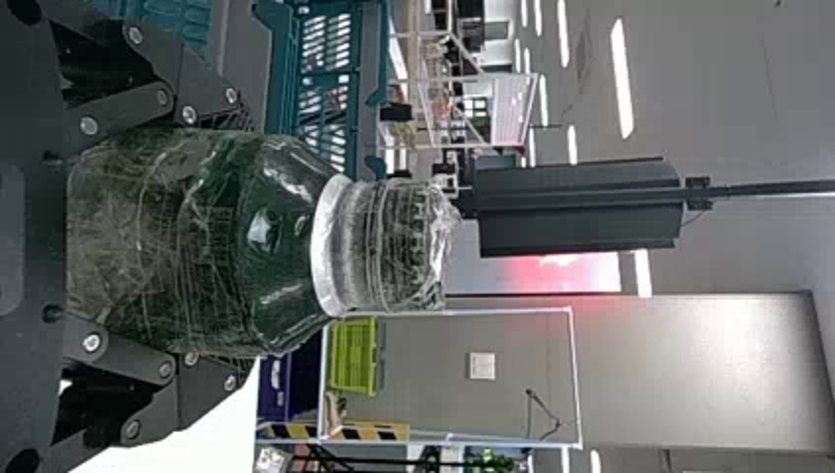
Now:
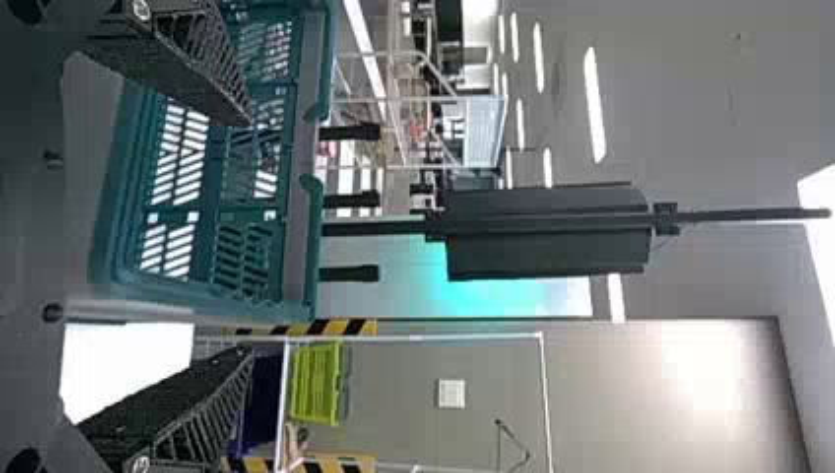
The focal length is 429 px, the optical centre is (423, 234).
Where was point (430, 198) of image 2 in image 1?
[452, 177]
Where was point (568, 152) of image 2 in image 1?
[594, 129]
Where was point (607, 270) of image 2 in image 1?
[638, 246]
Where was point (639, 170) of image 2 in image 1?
[667, 146]
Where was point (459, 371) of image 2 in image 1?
[491, 344]
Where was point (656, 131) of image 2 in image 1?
[687, 104]
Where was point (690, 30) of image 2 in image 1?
out of view
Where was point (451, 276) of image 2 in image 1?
[484, 253]
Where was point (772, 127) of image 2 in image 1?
[813, 97]
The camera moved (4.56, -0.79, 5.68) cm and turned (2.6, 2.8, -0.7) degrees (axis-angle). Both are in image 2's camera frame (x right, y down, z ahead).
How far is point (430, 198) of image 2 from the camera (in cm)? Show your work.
Match in image 1: (452, 177)
Lens distortion: small
Without the rotation = (452, 177) rotated by (-2.6, -2.8, 0.7) degrees = (431, 197)
Disparity in x = 431 - 430 = 1 px, too small to triangulate
Depth ≈ 1003.6 cm
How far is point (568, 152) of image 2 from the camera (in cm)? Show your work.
Match in image 1: (594, 129)
Lens distortion: small
Without the rotation = (594, 129) rotated by (-2.6, -2.8, 0.7) degrees = (570, 153)
Disparity in x = 570 - 568 = 2 px, too small to triangulate
Depth ≈ 543.4 cm
